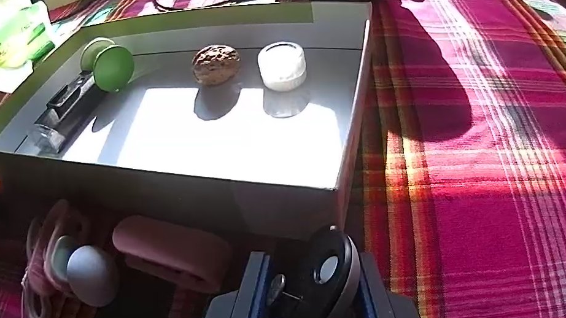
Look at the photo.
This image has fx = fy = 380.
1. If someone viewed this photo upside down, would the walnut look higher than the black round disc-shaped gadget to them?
no
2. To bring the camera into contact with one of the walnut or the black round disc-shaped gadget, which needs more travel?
the walnut
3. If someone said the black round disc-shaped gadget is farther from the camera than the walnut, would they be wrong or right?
wrong
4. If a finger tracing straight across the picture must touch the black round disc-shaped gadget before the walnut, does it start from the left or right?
right
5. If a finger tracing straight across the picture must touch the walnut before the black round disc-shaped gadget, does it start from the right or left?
left
